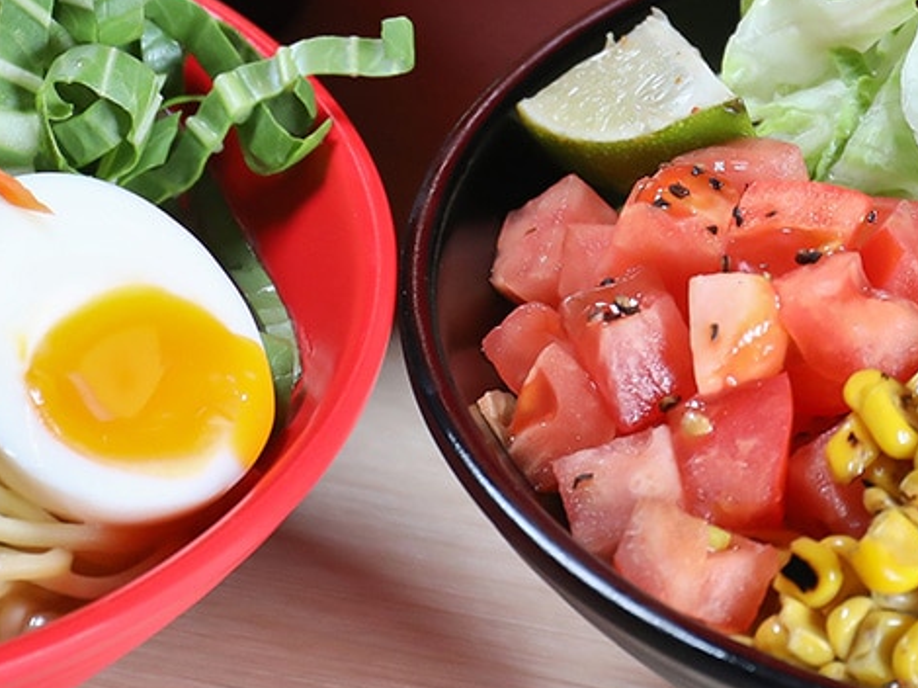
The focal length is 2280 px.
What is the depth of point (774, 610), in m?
0.323
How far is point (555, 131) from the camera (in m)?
0.383
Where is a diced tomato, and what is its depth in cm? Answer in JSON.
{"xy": [844, 331], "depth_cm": 33.9}
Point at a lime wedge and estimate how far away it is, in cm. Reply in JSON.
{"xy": [633, 108], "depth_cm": 38.0}
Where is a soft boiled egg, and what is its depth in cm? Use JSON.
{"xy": [100, 352], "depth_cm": 35.4}
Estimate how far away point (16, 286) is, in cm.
35.5
